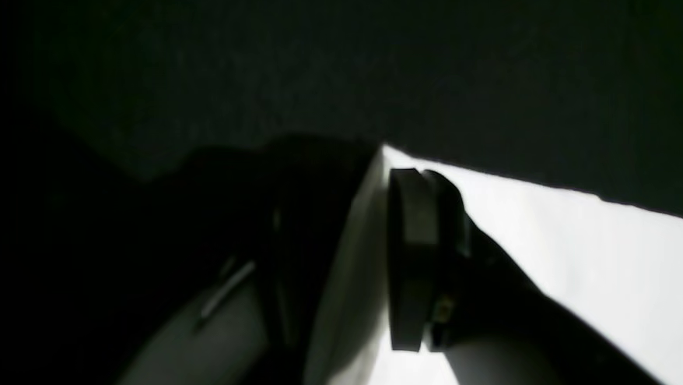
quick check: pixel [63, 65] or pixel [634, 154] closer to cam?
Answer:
Pixel [63, 65].
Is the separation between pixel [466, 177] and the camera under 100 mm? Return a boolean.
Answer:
False
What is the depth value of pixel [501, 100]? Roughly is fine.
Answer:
159 mm.
